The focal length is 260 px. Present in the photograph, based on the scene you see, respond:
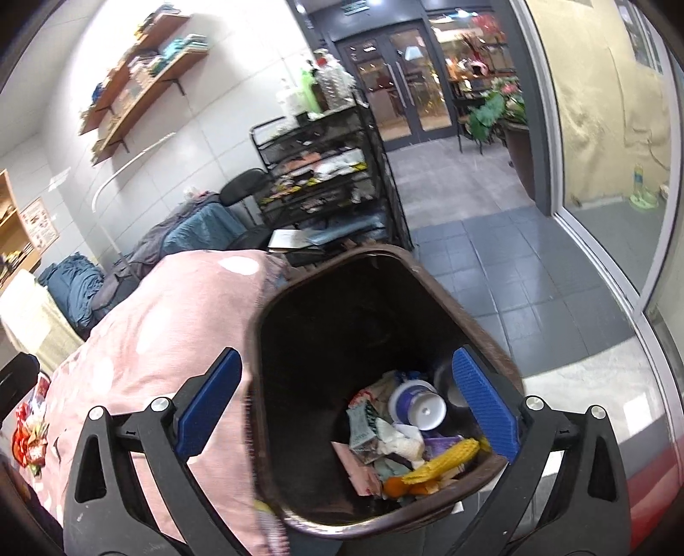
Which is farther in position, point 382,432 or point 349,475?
point 382,432

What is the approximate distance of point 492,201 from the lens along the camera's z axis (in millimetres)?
1700

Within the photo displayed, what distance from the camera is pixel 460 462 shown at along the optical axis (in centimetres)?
24.5

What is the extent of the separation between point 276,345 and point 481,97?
3.570 m

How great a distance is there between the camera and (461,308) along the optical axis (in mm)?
209

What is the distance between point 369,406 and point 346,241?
0.460m

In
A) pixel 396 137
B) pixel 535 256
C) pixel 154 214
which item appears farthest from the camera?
pixel 396 137

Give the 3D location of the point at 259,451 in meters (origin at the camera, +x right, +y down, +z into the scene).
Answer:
(-0.064, 0.128, 0.154)

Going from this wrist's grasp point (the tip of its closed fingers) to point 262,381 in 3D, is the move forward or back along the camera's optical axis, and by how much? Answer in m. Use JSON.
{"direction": "forward", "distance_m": 0.105}

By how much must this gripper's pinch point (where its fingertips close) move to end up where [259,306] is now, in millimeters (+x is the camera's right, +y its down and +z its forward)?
(-112, 2, 191)

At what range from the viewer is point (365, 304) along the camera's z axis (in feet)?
1.218

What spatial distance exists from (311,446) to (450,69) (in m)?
4.392

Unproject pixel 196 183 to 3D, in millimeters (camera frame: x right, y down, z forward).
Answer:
(-912, -563, 1334)

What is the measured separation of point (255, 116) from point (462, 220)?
4.341ft

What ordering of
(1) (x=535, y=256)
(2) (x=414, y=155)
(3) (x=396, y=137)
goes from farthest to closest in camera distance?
(3) (x=396, y=137)
(2) (x=414, y=155)
(1) (x=535, y=256)

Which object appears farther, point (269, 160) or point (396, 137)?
point (396, 137)

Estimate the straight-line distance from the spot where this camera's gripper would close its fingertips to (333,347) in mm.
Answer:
281

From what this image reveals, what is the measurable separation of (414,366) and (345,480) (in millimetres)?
235

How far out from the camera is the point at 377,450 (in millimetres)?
310

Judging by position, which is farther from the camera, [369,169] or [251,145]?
[251,145]

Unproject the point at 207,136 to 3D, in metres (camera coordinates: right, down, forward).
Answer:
(-0.767, -0.769, 1.143)

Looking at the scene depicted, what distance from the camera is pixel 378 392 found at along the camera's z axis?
17.89 inches

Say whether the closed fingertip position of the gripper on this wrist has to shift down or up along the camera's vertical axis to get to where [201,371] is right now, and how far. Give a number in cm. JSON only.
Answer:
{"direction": "down", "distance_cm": 5.5}

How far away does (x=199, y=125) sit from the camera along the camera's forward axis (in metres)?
1.103

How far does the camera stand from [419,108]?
3.374 metres

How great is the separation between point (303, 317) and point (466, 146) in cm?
352.2

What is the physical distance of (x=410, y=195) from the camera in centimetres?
224.4
